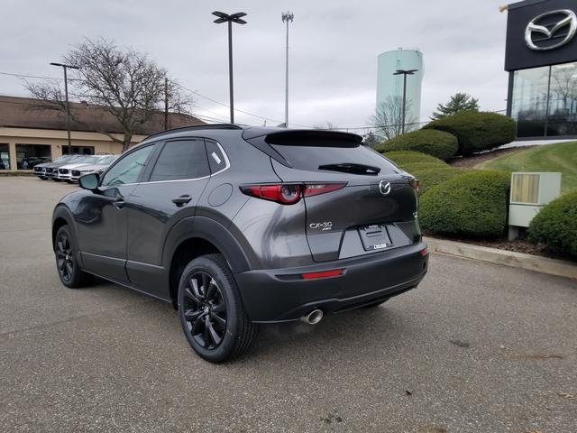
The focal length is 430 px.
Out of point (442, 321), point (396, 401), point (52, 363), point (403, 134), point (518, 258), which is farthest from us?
point (403, 134)

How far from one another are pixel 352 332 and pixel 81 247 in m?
2.90

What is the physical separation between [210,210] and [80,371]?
4.56ft

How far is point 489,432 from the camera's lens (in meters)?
2.29

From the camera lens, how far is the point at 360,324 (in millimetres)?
3795

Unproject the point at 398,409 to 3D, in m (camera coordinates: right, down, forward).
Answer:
(0.64, 1.12, 2.50)

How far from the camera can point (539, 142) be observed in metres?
18.2

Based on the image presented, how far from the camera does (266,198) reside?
106 inches

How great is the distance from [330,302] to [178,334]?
152cm

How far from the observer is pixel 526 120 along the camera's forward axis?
62.7ft

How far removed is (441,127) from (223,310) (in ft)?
47.6

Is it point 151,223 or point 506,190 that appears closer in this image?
point 151,223

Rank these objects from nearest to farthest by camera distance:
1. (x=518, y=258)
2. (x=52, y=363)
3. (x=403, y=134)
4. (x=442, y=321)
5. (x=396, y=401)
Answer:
(x=396, y=401), (x=52, y=363), (x=442, y=321), (x=518, y=258), (x=403, y=134)

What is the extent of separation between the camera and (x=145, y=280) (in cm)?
363

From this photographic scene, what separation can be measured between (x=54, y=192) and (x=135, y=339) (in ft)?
54.4

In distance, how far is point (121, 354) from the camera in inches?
125

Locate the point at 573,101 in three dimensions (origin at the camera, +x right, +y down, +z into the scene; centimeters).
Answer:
(1180, -475, 1791)

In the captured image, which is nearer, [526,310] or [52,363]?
[52,363]

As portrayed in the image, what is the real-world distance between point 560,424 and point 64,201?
194 inches

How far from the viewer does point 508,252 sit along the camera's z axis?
6016 mm

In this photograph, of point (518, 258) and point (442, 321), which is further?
point (518, 258)

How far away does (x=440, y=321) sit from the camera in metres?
3.88

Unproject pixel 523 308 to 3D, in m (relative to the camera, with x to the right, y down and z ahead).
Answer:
(2.30, 0.90, 4.24)
